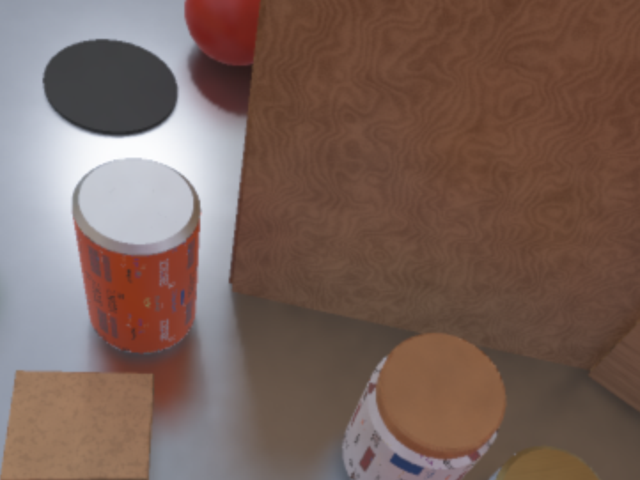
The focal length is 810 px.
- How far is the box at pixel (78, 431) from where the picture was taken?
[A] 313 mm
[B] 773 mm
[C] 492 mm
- [C]
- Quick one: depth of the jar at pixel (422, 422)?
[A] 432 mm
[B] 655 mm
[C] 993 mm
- [A]
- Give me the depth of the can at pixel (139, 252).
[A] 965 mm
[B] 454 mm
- [B]
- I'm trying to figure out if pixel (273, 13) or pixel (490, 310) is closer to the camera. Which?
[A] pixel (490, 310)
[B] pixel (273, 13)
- [B]
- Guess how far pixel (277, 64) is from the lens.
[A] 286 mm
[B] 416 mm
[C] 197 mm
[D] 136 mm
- [B]
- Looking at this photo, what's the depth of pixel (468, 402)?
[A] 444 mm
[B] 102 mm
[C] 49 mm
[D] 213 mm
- [A]
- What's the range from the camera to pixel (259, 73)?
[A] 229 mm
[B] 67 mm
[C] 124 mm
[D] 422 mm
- [D]
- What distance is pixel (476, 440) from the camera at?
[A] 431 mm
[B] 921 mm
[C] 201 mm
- [A]
